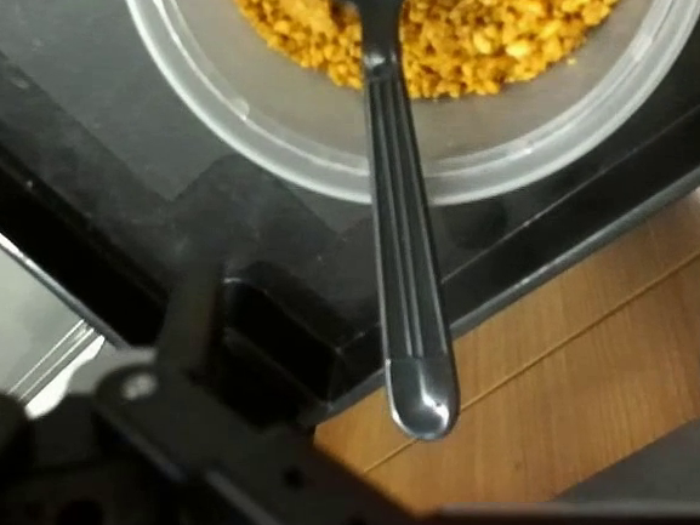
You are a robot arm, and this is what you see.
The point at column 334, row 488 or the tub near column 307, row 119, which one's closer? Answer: The point at column 334, row 488, it seems.
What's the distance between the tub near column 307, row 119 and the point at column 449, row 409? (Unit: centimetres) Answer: They're about 7.7 cm apart.
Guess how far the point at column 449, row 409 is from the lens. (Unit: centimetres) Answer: Approximately 20.3 cm.
